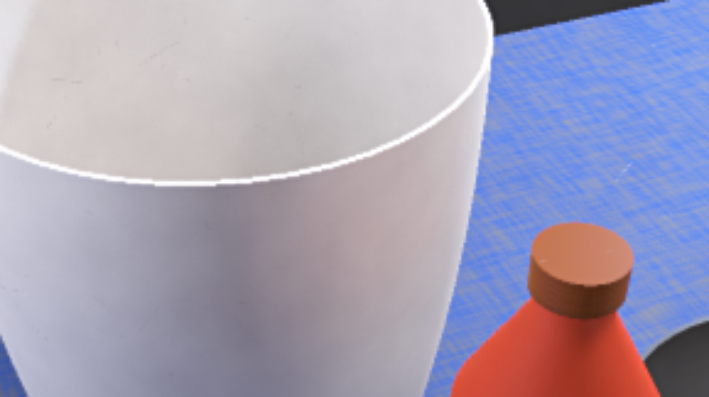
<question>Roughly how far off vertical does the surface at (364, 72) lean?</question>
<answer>4°.</answer>
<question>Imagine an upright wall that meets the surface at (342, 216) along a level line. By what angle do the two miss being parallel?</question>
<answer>1°.</answer>
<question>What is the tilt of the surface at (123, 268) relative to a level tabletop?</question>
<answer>88°.</answer>
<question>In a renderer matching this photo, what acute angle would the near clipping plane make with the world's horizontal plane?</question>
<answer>54°.</answer>
